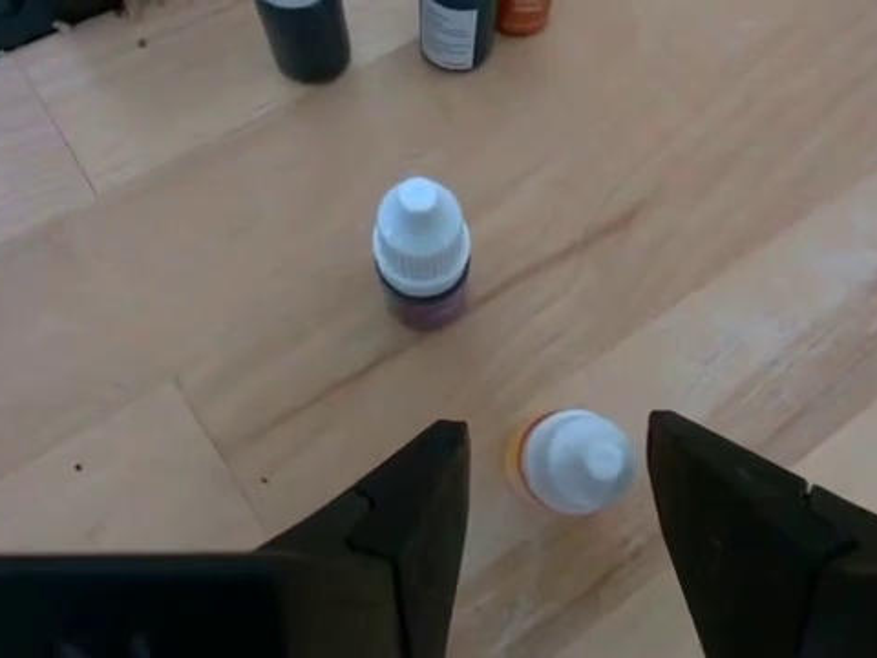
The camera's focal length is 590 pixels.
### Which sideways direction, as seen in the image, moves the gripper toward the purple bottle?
Left

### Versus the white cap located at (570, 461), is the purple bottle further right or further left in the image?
Left

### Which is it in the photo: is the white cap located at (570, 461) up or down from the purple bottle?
Down

